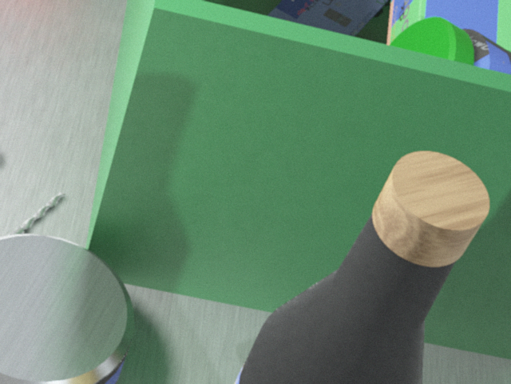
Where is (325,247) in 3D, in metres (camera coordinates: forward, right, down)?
(0.570, 0.032, 0.026)

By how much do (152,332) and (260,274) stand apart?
0.191 feet

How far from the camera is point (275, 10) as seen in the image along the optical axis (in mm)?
744

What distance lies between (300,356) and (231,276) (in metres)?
0.193

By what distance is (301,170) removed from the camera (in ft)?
1.749

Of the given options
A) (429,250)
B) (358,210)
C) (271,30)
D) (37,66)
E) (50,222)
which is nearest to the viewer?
(429,250)

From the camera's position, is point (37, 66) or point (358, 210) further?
point (37, 66)

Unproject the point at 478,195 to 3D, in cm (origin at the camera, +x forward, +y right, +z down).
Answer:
(35.9, 6.5, 0.1)

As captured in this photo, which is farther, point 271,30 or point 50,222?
point 50,222

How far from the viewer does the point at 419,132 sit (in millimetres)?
514

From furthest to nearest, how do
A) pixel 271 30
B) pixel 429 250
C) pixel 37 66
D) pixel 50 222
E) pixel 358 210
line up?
pixel 37 66 > pixel 50 222 > pixel 358 210 > pixel 271 30 > pixel 429 250

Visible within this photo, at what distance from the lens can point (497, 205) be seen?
1.788ft

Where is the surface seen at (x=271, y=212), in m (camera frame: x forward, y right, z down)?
(0.554, 0.007, 0.009)

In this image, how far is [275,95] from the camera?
0.502 m

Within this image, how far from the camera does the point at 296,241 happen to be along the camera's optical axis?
568mm

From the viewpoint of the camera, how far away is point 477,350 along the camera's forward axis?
2.050ft

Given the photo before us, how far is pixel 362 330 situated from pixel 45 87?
0.336 metres

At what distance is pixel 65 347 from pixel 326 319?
0.553 ft

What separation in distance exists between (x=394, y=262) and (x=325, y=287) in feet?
0.133

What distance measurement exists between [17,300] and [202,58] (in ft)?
0.443

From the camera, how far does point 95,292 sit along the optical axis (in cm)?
54.4

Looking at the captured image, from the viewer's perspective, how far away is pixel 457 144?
0.518 m
